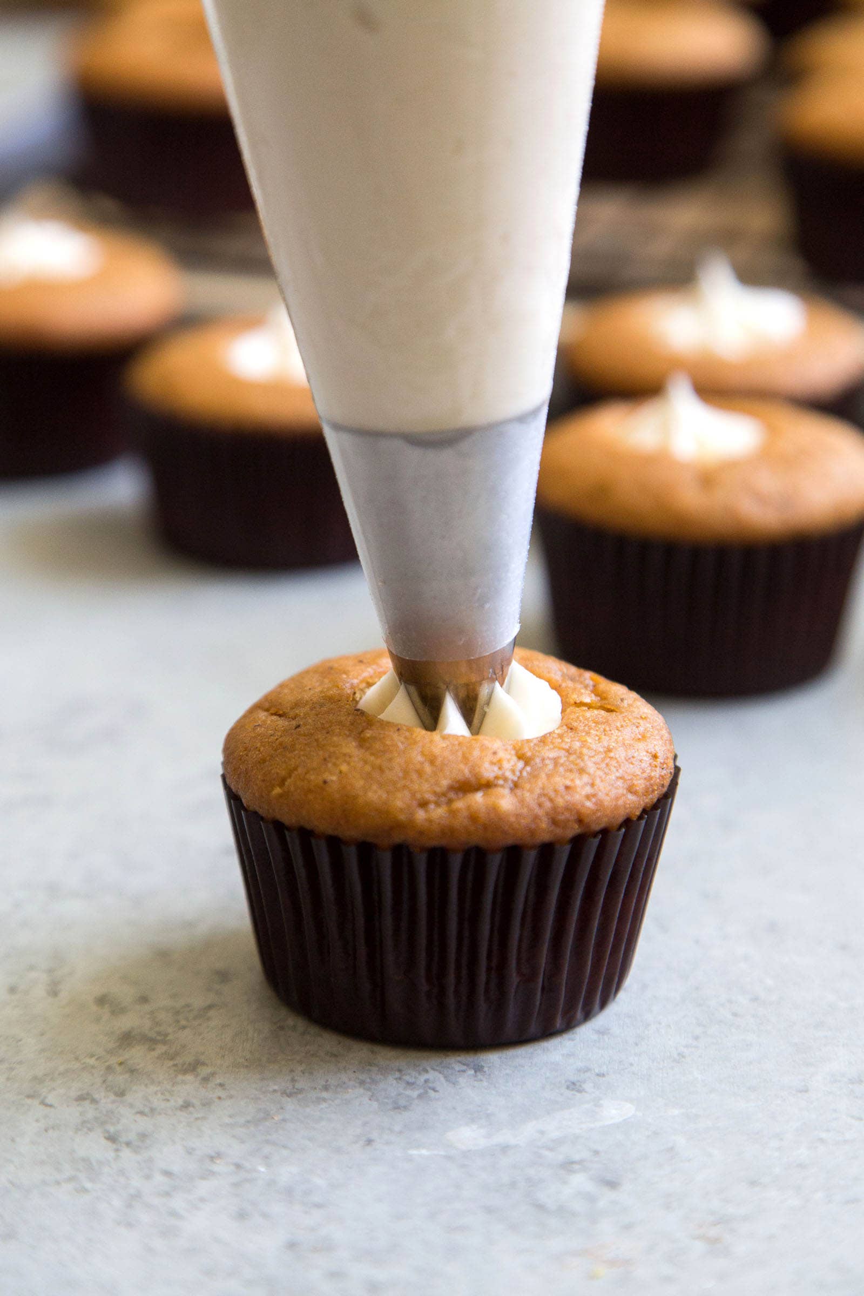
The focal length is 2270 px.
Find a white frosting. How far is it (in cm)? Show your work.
Pixel: (499, 718)
Endpoints: (359, 705), (559, 708)
Span in pixels = sqrt((559 - 359)**2 + (708 - 705)**2) = 200 px
True span ~ 3.2 cm
Depth = focal length * true span / span in pixels = 2270 * 3.2 / 200 = 36.3 cm
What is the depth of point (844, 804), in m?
0.451
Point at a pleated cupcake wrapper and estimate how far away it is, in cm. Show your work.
Pixel: (449, 927)
Endpoints: (254, 927), (639, 931)
Span in pixels = sqrt((639 - 254)**2 + (931 - 927)**2) = 385 px
True span ~ 6.0 cm
Depth = focal length * true span / span in pixels = 2270 * 6.0 / 385 = 35.4 cm
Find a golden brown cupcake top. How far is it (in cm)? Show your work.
Pixel: (444, 774)
Endpoints: (223, 755), (670, 770)
Span in pixels = sqrt((670 - 223)**2 + (770 - 755)**2) = 447 px
True span ~ 6.9 cm
Depth = focal length * true span / span in pixels = 2270 * 6.9 / 447 = 35.0 cm
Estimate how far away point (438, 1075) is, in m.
0.357
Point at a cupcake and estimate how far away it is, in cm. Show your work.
Pixel: (450, 849)
Endpoints: (240, 853), (660, 849)
Span in pixels = sqrt((660 - 240)**2 + (853 - 849)**2) = 420 px
True span ~ 6.5 cm
Depth = focal length * true span / span in pixels = 2270 * 6.5 / 420 = 35.1 cm
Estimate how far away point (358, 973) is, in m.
0.356
